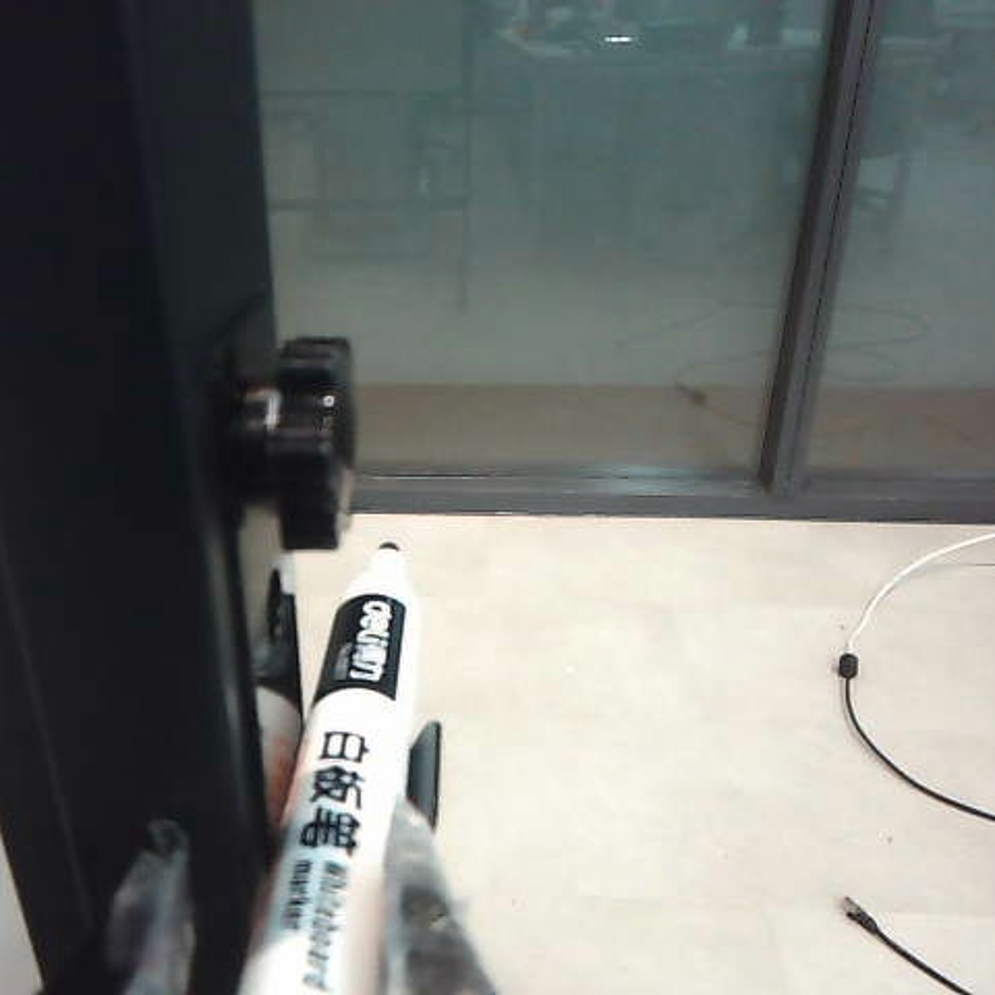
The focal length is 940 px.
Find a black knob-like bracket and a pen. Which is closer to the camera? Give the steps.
Black knob-like bracket: pixel (289, 428), depth ≈ 9.0 cm
Pen: pixel (361, 664), depth ≈ 13.6 cm
Compare the depths: 9.0 < 13.6
Closer: black knob-like bracket
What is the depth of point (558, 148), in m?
1.586
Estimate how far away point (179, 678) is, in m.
0.091
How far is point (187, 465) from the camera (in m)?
0.081
